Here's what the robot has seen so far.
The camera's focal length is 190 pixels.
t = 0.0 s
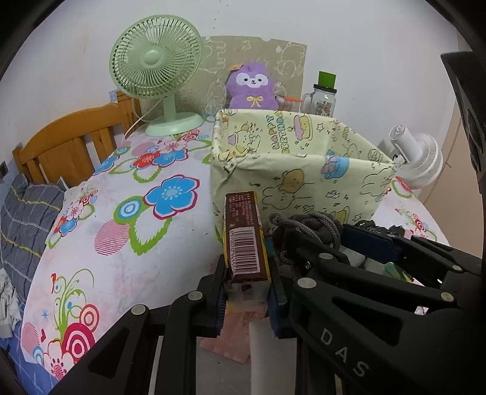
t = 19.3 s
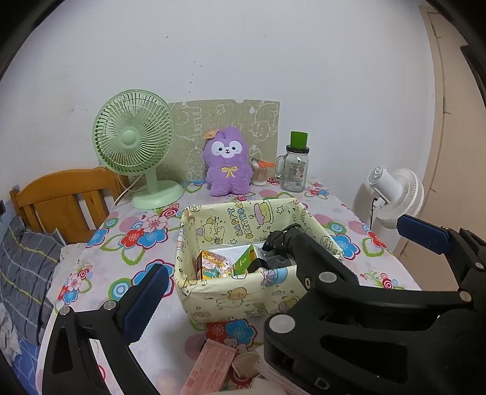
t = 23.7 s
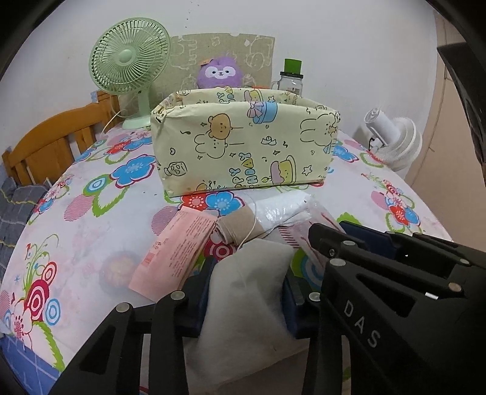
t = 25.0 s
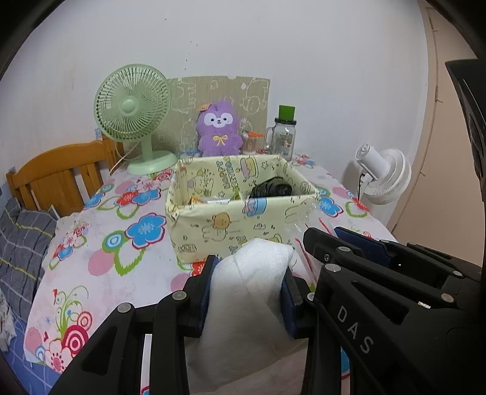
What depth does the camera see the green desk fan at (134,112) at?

0.347 m

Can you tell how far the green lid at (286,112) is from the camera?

0.510 m

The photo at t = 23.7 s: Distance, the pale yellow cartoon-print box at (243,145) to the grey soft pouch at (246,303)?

0.137 m

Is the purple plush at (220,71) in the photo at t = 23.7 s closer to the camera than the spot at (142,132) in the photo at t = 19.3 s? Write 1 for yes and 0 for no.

0

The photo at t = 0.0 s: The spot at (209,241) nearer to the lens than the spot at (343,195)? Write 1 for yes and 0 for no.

0

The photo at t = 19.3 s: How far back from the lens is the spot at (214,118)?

0.555 m

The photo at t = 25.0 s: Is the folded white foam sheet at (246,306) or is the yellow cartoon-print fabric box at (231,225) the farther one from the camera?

The yellow cartoon-print fabric box

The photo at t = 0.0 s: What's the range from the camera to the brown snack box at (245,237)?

0.100 m

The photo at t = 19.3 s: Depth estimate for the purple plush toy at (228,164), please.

0.518 m

